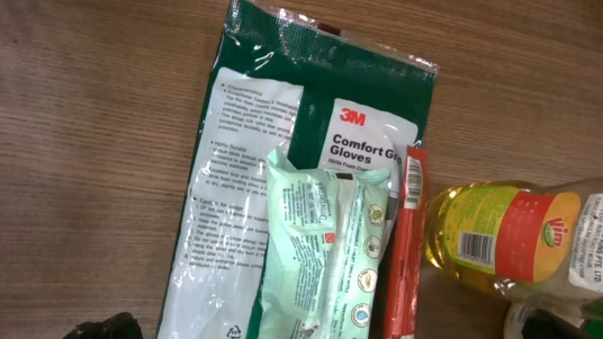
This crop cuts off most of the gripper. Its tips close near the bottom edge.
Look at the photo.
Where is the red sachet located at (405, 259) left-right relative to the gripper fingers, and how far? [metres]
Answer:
Maybe 0.046 metres right.
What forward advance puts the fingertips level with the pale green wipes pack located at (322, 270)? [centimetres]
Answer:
Looks like 8.6 centimetres.
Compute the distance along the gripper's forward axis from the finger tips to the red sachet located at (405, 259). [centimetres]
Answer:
About 12.2 centimetres, forward only.
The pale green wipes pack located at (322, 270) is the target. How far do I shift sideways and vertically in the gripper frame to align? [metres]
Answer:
You'd move 0.005 metres left and 0.043 metres down.
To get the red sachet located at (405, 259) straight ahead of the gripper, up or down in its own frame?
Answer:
The gripper should go down.
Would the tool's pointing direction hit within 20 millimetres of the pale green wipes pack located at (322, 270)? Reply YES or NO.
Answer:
NO
